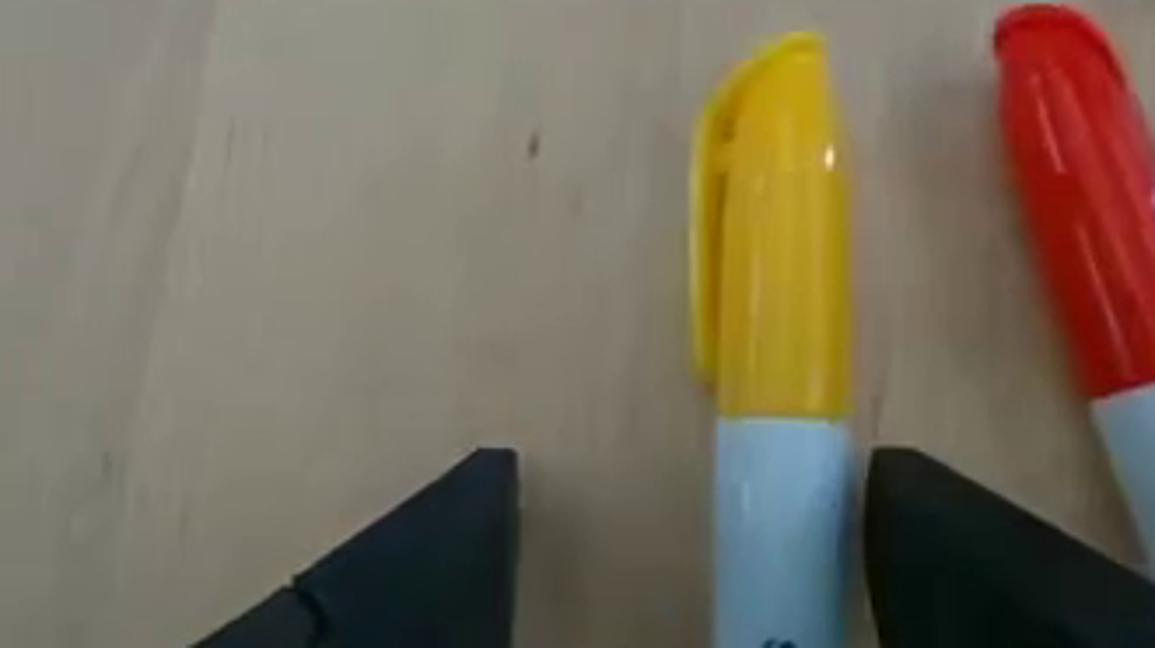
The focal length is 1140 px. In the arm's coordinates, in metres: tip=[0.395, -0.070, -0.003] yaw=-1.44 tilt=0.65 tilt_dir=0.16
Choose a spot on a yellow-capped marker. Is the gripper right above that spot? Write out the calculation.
Yellow-capped marker: at (771, 334)
Where the gripper would land: (672, 507)
Error right in the image ≈ 0.009 m
Error up in the image ≈ 0.014 m
Image right, in the arm's axes = (cos(yaw), sin(yaw)) = (cos(-1.44), sin(-1.44)) = (0.130, -0.991)
Image up, in the arm's axes = (-sin(yaw), cos(yaw)) = (0.991, 0.130)
Move = error right * image right + error up * image up = 0.009 * (0.130, -0.991) + 0.014 * (0.991, 0.130) = (0.015, -0.007) m
New position = tip + move = (0.395, -0.070) + (0.015, -0.007) = (0.410, -0.077) m
Distance to move = sqrt(0.015^2 + (-0.007)^2) = 0.017 m
Lined up (within 0.02 m)? 0.017 < 0.02, so yes
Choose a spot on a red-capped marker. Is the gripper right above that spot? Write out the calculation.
Red-capped marker: at (1118, 267)
Where the gripper would land: (672, 507)
Error right in the image ≈ 0.040 m
Error up in the image ≈ 0.020 m
Image right, in the arm's axes = (cos(yaw), sin(yaw)) = (cos(-1.44), sin(-1.44)) = (0.130, -0.991)
Image up, in the arm's axes = (-sin(yaw), cos(yaw)) = (0.991, 0.130)
Move = error right * image right + error up * image up = 0.040 * (0.130, -0.991) + 0.020 * (0.991, 0.130) = (0.025, -0.037) m
New position = tip + move = (0.395, -0.070) + (0.025, -0.037) = (0.420, -0.107) m
Distance to move = sqrt(0.025^2 + (-0.037)^2) = 0.045 m
Lined up (within 0.02 m)? 0.045 >= 0.02, so no
